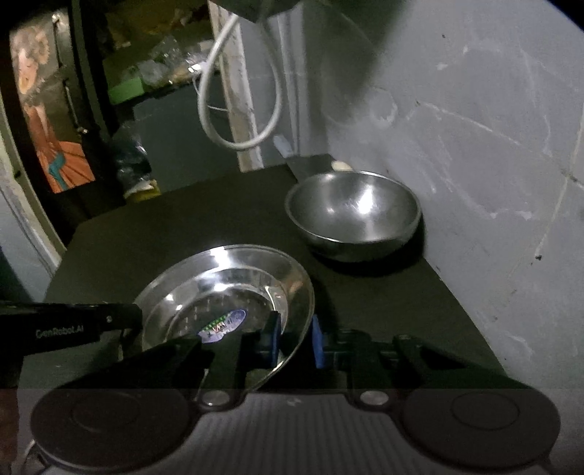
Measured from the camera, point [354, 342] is 91 mm away.
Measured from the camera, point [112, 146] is 1261 mm away.
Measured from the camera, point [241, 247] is 218 mm away.
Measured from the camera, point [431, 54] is 146 mm away.
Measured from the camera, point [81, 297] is 249 mm away.
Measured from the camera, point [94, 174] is 1174 mm away.
